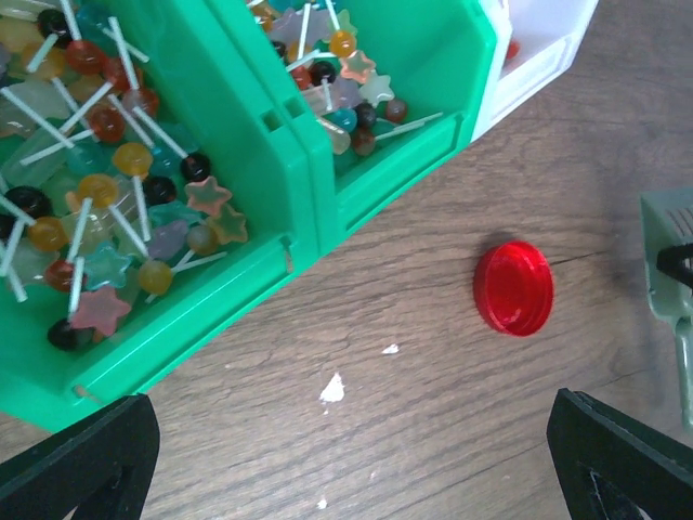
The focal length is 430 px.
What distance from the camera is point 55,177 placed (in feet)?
0.587

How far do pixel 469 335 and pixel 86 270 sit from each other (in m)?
0.220

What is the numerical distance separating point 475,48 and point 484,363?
0.190m

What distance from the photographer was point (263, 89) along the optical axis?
0.485 ft

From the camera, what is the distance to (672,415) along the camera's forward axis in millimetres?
373

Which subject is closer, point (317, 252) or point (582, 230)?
point (317, 252)

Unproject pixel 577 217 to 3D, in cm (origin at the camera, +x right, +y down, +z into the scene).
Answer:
(18.2, -3.7, 33.8)

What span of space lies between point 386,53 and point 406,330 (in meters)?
0.163

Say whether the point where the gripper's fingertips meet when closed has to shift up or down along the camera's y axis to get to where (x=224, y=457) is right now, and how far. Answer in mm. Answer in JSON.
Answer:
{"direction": "down", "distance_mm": 60}

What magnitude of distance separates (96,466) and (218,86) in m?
0.125

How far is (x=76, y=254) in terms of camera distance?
0.566 feet

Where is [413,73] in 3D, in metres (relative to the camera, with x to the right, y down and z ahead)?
(0.035, -0.107, 0.238)

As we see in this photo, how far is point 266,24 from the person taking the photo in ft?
0.718

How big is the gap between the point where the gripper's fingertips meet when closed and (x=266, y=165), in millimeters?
101

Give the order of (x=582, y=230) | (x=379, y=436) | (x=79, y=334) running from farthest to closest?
(x=582, y=230), (x=379, y=436), (x=79, y=334)

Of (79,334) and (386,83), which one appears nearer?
(79,334)

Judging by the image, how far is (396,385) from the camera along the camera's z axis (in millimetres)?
252

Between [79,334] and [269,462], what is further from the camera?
[269,462]

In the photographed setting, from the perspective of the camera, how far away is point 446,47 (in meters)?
0.214

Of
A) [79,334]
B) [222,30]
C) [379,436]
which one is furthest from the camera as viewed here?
[379,436]

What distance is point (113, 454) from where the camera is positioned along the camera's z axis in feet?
0.258

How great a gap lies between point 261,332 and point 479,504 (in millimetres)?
184

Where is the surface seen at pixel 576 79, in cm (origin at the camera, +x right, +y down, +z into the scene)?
(19.0, -15.5, 35.4)

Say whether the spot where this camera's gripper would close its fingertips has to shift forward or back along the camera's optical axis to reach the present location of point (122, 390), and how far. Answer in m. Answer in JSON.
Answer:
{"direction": "forward", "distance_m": 0.062}

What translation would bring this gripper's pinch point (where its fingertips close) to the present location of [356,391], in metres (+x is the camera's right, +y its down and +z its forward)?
(0.003, 0.038, 0.145)

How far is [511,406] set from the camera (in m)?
0.290

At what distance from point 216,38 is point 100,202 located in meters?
0.082
